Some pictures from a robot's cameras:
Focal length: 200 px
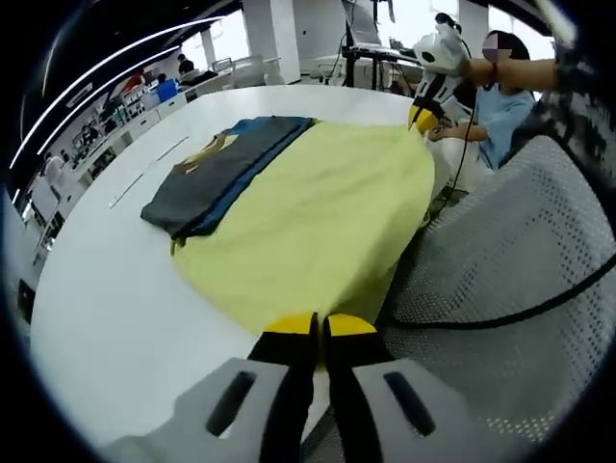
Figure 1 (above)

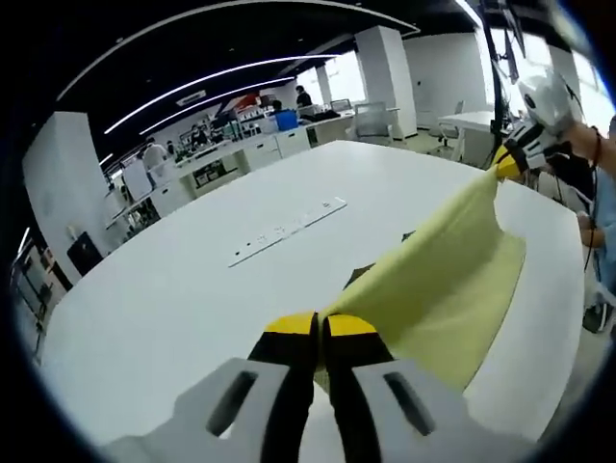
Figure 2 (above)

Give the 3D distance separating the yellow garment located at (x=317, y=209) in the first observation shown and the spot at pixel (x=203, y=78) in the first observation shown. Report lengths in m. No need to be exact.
Approximately 2.95 meters.

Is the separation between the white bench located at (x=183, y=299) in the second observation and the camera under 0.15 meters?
no

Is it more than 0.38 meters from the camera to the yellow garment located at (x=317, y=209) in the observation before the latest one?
no

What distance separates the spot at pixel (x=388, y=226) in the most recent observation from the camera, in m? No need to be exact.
Close to 0.37 meters.

